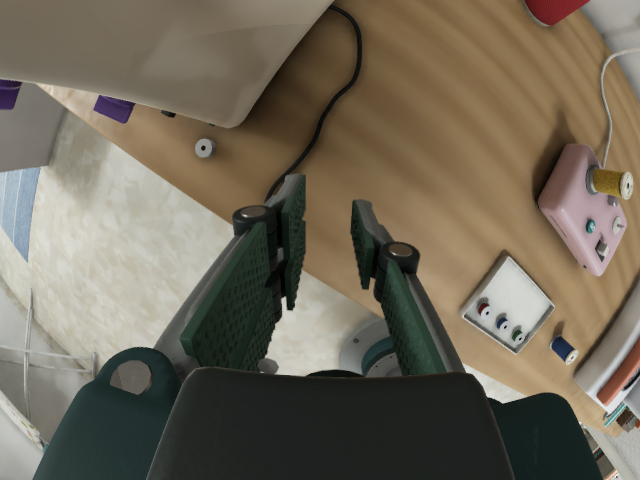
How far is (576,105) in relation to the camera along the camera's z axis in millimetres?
239

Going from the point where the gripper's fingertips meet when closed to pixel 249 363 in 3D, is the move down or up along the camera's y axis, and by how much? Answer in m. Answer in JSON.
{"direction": "down", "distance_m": 0.053}

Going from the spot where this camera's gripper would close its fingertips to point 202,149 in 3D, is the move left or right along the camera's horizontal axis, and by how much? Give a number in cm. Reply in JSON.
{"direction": "left", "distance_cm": 13.2}

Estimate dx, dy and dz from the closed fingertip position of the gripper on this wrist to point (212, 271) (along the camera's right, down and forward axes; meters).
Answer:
(-0.042, 0.017, -0.086)

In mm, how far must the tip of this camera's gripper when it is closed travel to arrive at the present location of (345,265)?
140

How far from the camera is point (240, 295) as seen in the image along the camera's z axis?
0.286 feet

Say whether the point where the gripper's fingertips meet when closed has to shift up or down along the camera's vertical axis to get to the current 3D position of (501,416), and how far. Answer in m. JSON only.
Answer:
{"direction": "down", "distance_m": 0.038}

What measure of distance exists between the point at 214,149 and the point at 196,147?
0.80 inches

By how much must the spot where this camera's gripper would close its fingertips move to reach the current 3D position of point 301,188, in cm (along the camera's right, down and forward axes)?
(-1.6, -2.4, -1.3)

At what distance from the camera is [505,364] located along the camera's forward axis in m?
0.355

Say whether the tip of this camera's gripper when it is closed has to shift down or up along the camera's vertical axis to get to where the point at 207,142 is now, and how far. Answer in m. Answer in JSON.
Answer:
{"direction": "up", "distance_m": 0.096}

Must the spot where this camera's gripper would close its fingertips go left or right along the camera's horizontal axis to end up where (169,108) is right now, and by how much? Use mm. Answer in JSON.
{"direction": "left", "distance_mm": 96}

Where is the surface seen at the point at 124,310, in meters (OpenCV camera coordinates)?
(-1.101, 0.397, 1.246)

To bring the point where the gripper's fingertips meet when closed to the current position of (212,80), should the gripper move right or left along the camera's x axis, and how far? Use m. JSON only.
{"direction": "left", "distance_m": 0.074}

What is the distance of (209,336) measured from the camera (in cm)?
6.3

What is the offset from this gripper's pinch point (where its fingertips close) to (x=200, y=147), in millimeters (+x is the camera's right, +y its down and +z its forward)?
(-133, -92, 88)

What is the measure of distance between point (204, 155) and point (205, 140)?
1.6 centimetres

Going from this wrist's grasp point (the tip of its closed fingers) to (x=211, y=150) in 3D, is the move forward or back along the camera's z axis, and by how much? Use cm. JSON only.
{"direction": "forward", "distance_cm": 8.9}

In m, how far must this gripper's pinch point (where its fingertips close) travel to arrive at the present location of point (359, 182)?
0.126

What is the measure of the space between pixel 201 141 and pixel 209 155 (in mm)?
19
